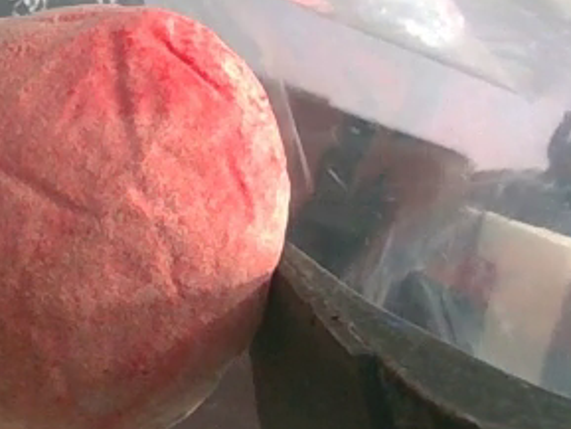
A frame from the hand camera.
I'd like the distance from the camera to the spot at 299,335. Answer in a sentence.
The spot at 299,335 lies at roughly 121 mm from the camera.
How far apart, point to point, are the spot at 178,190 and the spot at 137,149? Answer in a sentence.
The distance from the spot at 178,190 to the spot at 137,149 is 8 mm.
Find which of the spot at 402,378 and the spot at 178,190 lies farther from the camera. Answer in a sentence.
Comparing the spot at 402,378 with the spot at 178,190, the object at greater depth is the spot at 178,190.
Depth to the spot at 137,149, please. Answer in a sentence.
In camera coordinates, the spot at 137,149 has a depth of 112 mm.
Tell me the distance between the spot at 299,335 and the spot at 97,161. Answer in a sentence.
Measured in 3D, the distance from the spot at 299,335 to the spot at 97,161 is 36 mm.
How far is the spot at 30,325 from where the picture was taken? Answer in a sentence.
The distance from the camera to the spot at 30,325 comes out to 107 mm.
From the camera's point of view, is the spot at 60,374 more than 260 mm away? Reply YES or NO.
NO
